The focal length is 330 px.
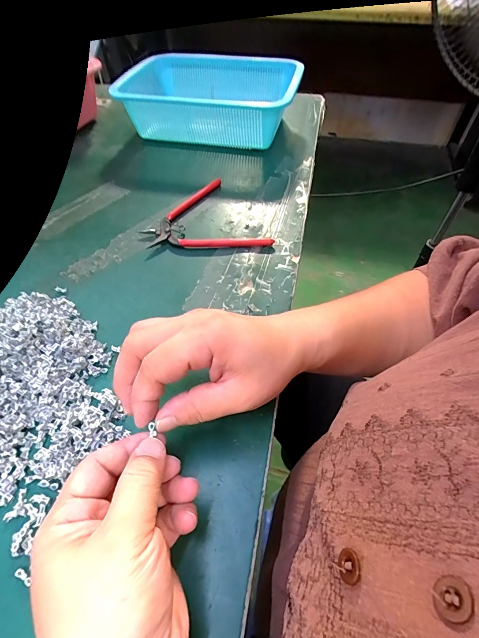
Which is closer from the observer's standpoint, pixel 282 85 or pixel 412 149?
pixel 282 85

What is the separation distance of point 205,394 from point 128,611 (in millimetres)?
99

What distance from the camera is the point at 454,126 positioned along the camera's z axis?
1.944 metres

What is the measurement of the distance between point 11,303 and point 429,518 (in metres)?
0.338

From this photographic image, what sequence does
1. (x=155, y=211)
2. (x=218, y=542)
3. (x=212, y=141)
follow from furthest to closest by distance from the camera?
(x=212, y=141) > (x=155, y=211) > (x=218, y=542)

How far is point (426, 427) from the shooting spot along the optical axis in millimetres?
150

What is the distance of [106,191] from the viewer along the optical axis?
0.442 meters

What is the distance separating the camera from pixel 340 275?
1.370 meters

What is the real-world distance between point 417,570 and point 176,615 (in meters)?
0.108

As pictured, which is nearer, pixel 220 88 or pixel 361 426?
pixel 361 426

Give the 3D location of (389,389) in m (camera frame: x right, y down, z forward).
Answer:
(0.084, 0.040, 0.184)

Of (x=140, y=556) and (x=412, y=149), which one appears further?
(x=412, y=149)

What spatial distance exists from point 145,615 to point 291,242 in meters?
0.328

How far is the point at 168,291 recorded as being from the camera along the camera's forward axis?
33.5 cm

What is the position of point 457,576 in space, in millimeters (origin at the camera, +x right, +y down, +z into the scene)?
(76, 90, 115)

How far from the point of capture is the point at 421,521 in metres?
0.132

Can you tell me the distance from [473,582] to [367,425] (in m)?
0.072

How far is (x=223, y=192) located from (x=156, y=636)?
427 mm

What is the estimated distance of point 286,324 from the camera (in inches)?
8.70

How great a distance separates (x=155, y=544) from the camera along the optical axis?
0.486ft

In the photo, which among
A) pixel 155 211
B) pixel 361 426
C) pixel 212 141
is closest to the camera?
pixel 361 426

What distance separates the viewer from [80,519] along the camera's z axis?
0.160 m

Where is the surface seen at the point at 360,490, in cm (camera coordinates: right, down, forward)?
(5.8, 8.3, 15.9)
